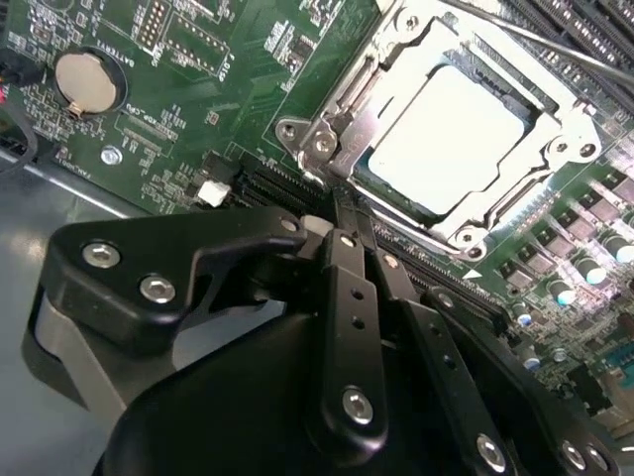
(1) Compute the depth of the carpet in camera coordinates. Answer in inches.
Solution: I don't see any carpet in this image.
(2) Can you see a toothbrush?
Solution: no
(3) camera to point (451, 167) distance pls
Answer in inches.
Solution: I'd estimate 5.5 inches.
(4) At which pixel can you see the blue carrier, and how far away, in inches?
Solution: No blue carrier in view, so I can't say.
